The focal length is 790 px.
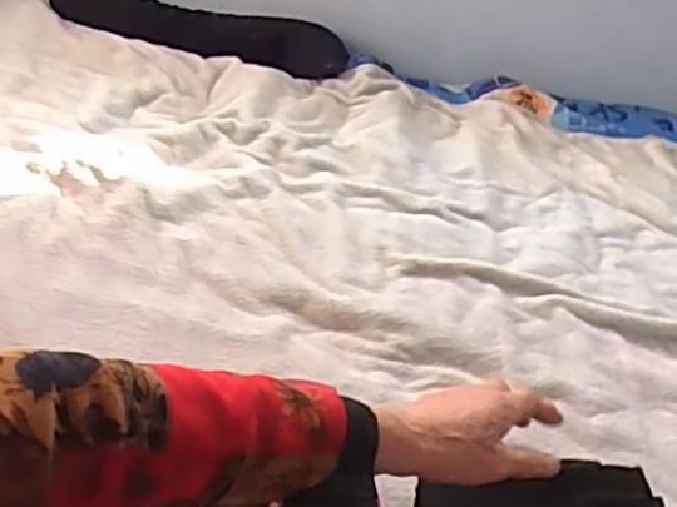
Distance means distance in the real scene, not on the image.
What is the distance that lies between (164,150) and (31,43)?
31.4 cm

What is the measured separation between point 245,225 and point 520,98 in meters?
0.58

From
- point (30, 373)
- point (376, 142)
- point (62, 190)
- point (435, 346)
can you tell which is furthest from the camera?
point (376, 142)

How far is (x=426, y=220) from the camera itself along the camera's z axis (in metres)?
1.03

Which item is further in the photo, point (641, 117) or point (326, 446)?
point (641, 117)

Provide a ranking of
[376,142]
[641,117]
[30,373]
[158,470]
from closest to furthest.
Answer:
1. [30,373]
2. [158,470]
3. [376,142]
4. [641,117]

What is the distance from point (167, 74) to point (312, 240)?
1.398ft

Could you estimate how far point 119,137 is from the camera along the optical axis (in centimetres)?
106.3

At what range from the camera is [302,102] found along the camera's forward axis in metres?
1.21

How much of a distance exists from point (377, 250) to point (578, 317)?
245 millimetres

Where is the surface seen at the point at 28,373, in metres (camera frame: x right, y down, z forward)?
(-0.130, 0.050, 0.327)

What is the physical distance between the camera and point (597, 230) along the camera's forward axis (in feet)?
3.54

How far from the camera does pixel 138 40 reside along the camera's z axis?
1.28m

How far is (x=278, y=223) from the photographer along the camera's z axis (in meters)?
0.99

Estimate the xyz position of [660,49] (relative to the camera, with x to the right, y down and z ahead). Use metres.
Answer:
(0.587, -0.374, 1.468)

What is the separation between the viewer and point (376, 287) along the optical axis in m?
0.91

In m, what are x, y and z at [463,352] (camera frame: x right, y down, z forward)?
(0.132, 0.105, 0.845)

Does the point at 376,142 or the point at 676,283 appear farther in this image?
the point at 376,142

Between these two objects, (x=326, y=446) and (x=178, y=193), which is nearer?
(x=326, y=446)

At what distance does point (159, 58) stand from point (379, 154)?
15.68 inches

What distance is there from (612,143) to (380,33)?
52.4 centimetres

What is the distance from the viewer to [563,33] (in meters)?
1.49

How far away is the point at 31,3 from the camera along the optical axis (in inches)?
52.95
